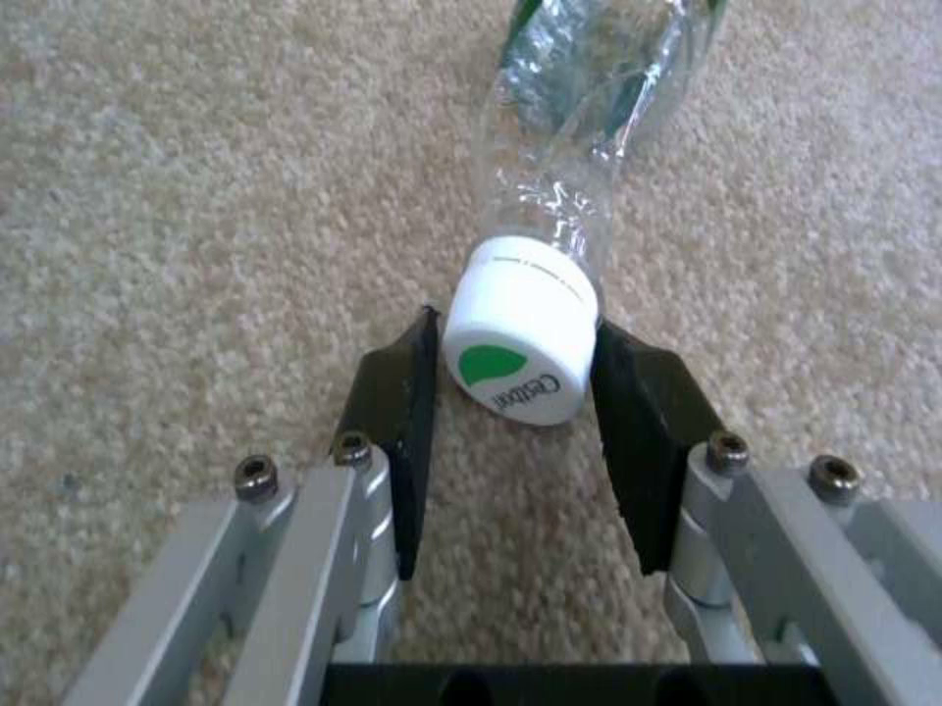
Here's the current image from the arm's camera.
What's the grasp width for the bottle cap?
about 3.2 cm
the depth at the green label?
about 10.3 cm
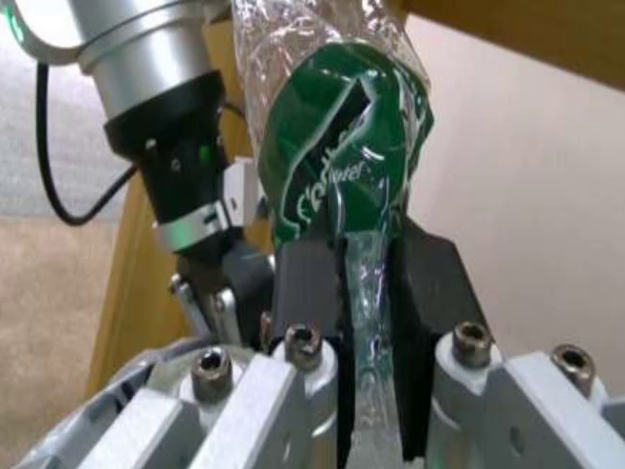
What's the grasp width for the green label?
about 3.8 cm
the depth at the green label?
about 11.2 cm
